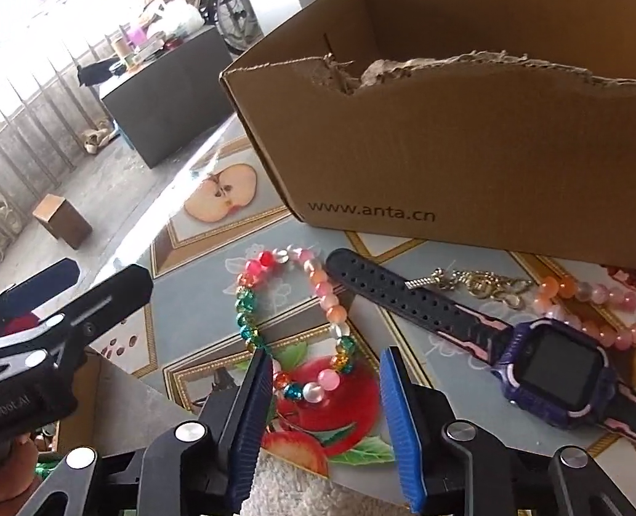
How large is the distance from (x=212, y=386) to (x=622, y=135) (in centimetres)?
20.7

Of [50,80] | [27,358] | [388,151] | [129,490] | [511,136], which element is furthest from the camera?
[50,80]

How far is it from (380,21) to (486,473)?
35.1 cm

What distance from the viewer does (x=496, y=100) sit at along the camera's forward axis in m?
0.115

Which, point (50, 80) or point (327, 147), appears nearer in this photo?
point (327, 147)

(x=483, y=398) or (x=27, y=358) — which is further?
(x=483, y=398)

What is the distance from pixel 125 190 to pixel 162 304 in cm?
146.9

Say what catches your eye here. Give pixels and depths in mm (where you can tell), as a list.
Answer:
- multicoloured bead bracelet (245,308)
- pink bead bracelet (590,295)
- torn cardboard box (535,159): 127 mm
- purple watch (557,363): 114 mm
- gold chain (479,283)

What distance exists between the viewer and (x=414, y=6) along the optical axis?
27.0cm

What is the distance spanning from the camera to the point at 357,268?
188 mm

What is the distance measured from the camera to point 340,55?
254mm

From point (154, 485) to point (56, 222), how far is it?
1.550 meters

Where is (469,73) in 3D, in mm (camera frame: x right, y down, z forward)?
(51, -64, 111)

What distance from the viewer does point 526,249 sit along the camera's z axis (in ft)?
0.547

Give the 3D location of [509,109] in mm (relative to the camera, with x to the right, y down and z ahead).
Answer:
(68, -54, 115)

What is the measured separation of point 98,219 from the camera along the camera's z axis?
1387mm

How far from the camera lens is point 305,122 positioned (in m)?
0.159

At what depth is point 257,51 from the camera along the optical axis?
6.87 inches
